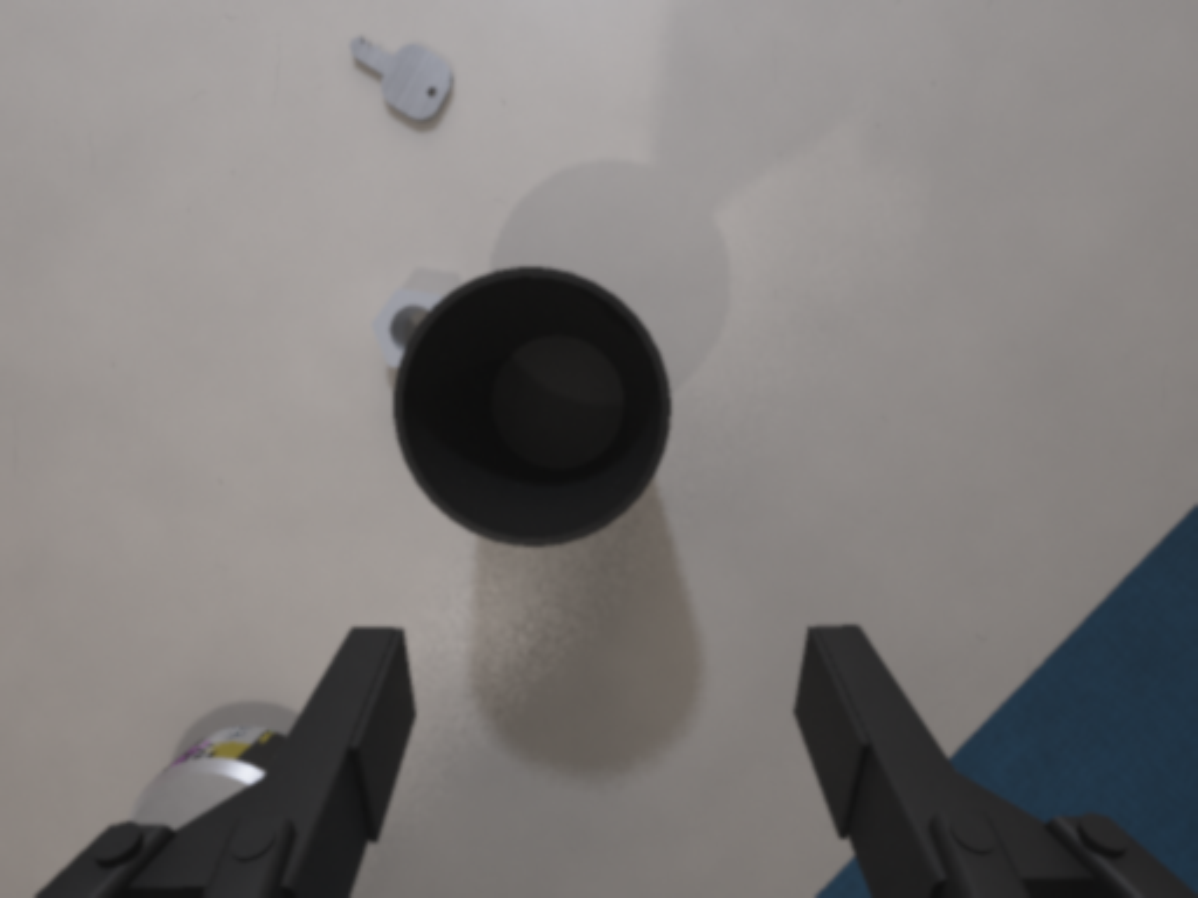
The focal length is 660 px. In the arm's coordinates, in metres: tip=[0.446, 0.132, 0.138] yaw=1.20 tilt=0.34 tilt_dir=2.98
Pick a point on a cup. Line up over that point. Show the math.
Cup: pixel (532, 408)
Where the gripper would land: (625, 497)
Offset right in the picture ≈ -0.040 m
Offset up in the picture ≈ 0.039 m
Picture right, in the arm's axes = (cos(yaw), sin(yaw)) = (cos(1.20), sin(1.20)) = (0.362, 0.932)
Picture up, in the arm's axes = (-sin(yaw), cos(yaw)) = (-0.932, 0.362)
Move = offset right · picture right + offset up · picture up = -0.040 · (0.362, 0.932) + 0.039 · (-0.932, 0.362) = (-0.051, -0.023) m
Goal = tip + move = (0.446, 0.132) + (-0.051, -0.023) = (0.395, 0.109) m
Length of the move = √((-0.051)² + (-0.023)²) = 0.056 m
Lined up already (within 0.02 m)? 0.056 ≥ 0.02, so no
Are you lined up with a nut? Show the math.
Nut: pixel (398, 321)
Where the gripper would land: (625, 497)
Offset right in the picture ≈ -0.096 m
Offset up in the picture ≈ 0.076 m
Picture right, in the arm's axes = (cos(yaw), sin(yaw)) = (cos(1.20), sin(1.20)) = (0.362, 0.932)
Picture up, in the arm's axes = (-sin(yaw), cos(yaw)) = (-0.932, 0.362)
Move = offset right · picture right + offset up · picture up = -0.096 · (0.362, 0.932) + 0.076 · (-0.932, 0.362) = (-0.106, -0.062) m
Goal = tip + move = (0.446, 0.132) + (-0.106, -0.062) = (0.340, 0.070) m
Length of the move = √((-0.106)² + (-0.062)²) = 0.123 m
Lined up (within 0.02 m)? 0.123 ≥ 0.02, so no
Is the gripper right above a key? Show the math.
Key: pixel (408, 78)
Where the gripper would land: (625, 497)
Offset right in the picture ≈ -0.092 m
Offset up in the picture ≈ 0.177 m
Picture right, in the arm's axes = (cos(yaw), sin(yaw)) = (cos(1.20), sin(1.20)) = (0.362, 0.932)
Picture up, in the arm's axes = (-sin(yaw), cos(yaw)) = (-0.932, 0.362)
Move = offset right · picture right + offset up · picture up = -0.092 · (0.362, 0.932) + 0.177 · (-0.932, 0.362) = (-0.198, -0.022) m
Goal = tip + move = (0.446, 0.132) + (-0.198, -0.022) = (0.248, 0.110) m
Length of the move = √((-0.198)² + (-0.022)²) = 0.199 m
Lined up (within 0.02 m)? 0.199 ≥ 0.02, so no
